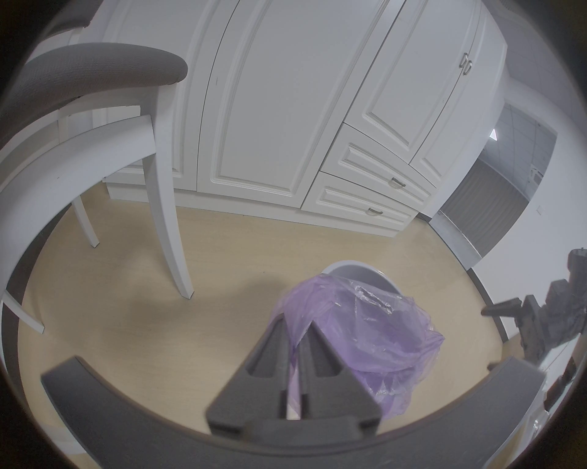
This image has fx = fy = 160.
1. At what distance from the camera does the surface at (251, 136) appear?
About 0.41 m
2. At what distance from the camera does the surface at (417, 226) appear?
About 1.59 m
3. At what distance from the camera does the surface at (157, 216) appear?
About 0.17 m
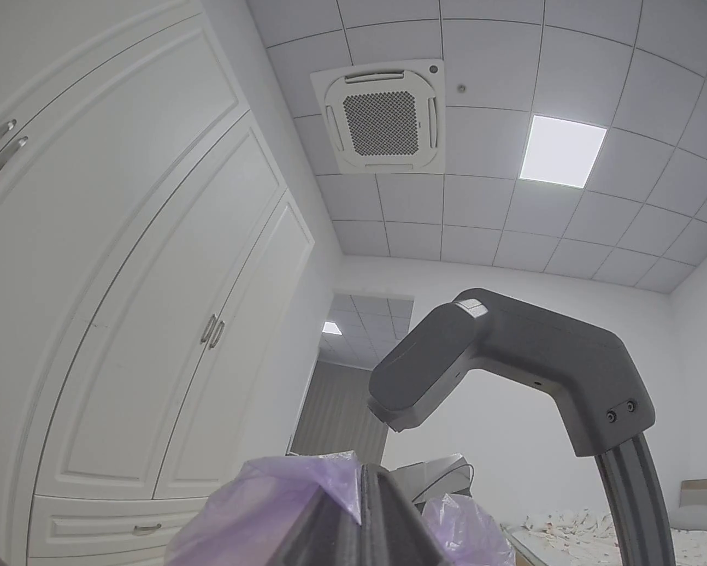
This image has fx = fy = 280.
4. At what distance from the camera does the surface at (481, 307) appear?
About 0.20 m
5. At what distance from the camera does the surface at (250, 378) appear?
About 1.14 m
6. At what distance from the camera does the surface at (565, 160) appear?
About 1.75 m
